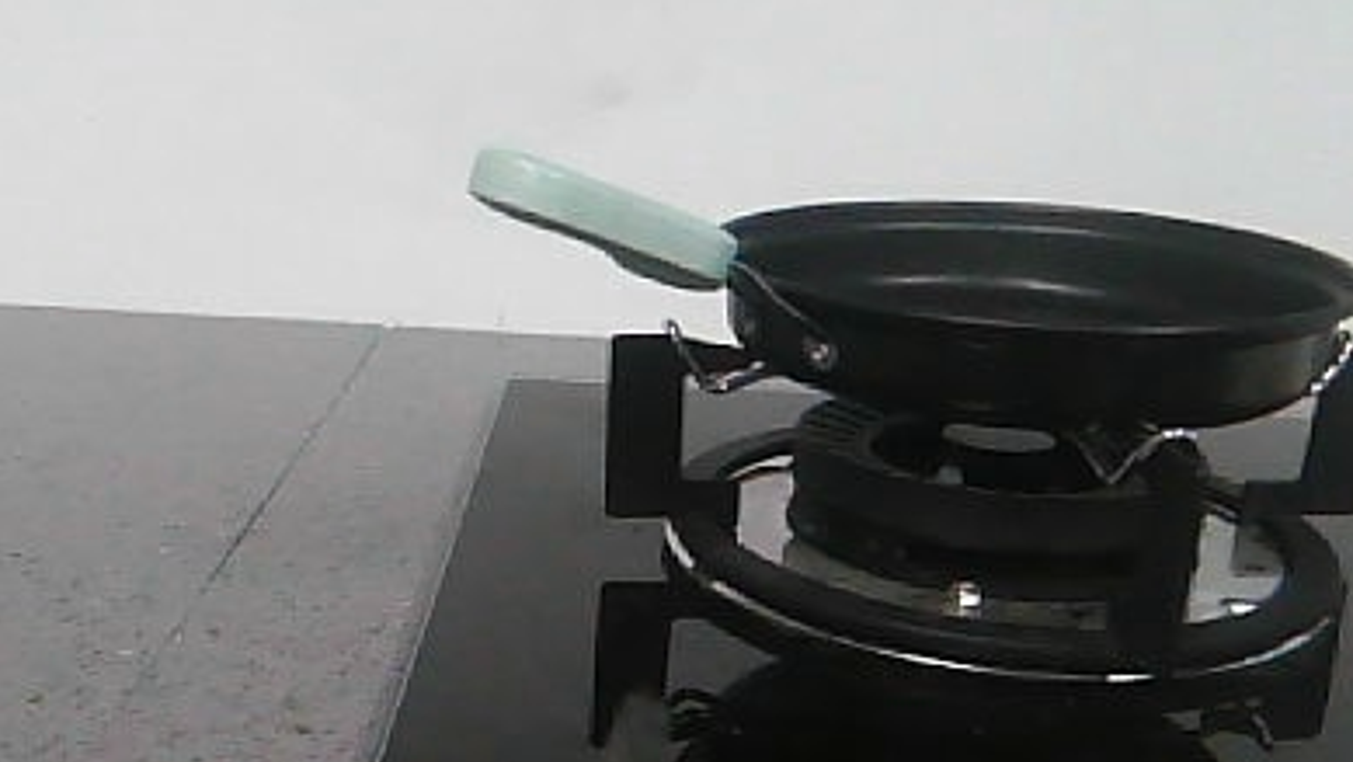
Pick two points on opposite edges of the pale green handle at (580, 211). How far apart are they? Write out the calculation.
True size ≈ 6.1 cm
Endpoints: (474, 172), (728, 267)
Apparent size = √((728 - 474)² + (267 - 172)²) = 271 px
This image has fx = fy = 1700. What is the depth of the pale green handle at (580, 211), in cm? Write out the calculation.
Depth = focal length × true size / apparent size = 1700 × 6.1 / 271 = 38.3 cm
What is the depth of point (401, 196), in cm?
71.1
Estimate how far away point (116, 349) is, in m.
0.67
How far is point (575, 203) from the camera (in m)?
0.36
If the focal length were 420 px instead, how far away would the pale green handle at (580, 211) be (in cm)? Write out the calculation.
Depth = focal length × true size / apparent size = 420 × 6.1 / 271 = 9.5 cm
